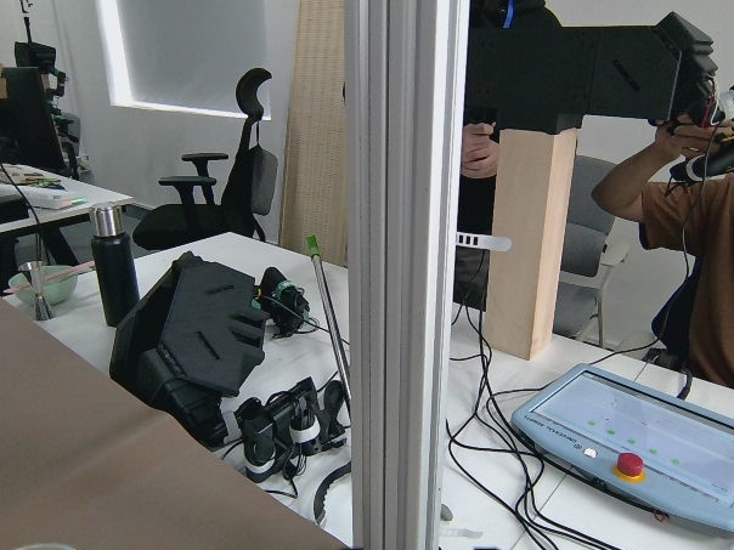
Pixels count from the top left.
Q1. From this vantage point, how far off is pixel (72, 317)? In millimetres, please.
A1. 1171

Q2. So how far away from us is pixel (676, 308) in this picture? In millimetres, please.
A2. 1307

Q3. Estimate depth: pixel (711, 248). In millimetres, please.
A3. 1231

